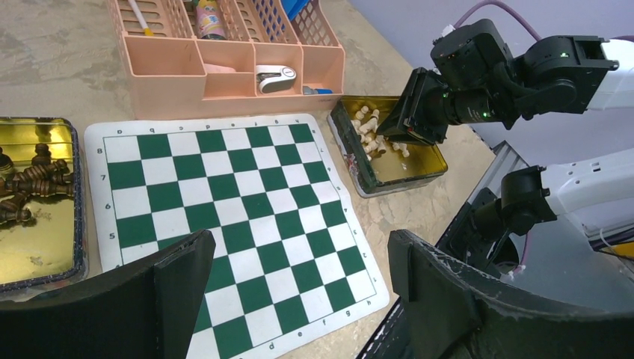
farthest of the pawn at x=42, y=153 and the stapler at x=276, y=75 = the stapler
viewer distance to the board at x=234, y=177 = 44.8 cm
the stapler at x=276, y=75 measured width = 5.8 cm
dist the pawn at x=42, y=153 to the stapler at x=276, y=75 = 31.5 cm
